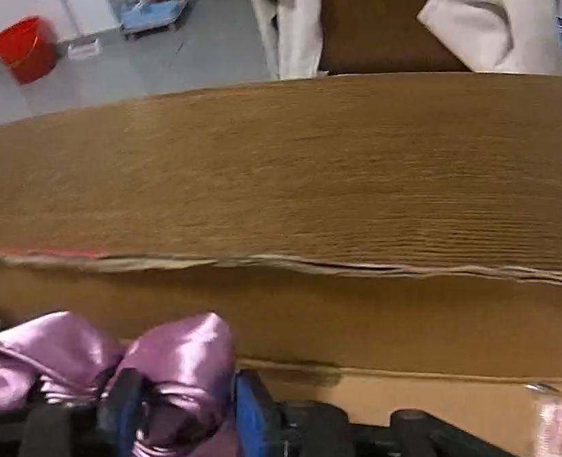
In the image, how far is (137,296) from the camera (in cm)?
19.2

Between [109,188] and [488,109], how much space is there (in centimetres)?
26.2

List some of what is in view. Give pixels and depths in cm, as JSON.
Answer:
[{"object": "wooden table", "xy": [321, 179], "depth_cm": 29.3}]

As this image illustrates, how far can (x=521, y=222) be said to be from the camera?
0.245 metres

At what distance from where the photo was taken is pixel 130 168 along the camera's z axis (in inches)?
13.30

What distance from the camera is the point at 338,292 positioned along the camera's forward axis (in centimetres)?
16.7

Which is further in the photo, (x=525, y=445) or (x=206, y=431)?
(x=525, y=445)

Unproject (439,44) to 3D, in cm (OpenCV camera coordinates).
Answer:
(27.9, -31.2, 79.6)

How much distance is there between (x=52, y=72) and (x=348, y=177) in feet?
8.720

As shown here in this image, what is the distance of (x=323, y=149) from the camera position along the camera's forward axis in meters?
0.312

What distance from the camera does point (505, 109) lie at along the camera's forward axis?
31.1cm

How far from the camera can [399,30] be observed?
811mm

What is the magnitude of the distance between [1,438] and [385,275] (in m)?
0.118

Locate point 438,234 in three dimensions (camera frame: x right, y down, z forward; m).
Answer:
(0.081, 0.002, 0.250)

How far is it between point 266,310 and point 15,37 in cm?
282.7

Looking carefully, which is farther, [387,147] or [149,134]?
[149,134]

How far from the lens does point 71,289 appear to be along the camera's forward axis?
7.87 inches

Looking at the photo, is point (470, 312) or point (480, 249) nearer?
point (470, 312)
